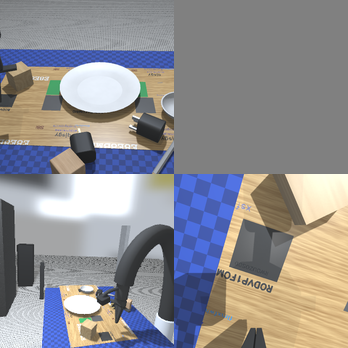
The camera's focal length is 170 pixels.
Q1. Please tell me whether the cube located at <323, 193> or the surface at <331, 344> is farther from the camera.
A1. The surface at <331, 344>.

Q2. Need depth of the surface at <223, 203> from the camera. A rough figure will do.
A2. 6 inches.

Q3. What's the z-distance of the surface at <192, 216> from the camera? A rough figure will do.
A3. 6 inches.

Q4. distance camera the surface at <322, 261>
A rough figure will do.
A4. 6 inches.

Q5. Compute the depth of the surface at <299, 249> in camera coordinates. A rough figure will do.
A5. 6 inches.

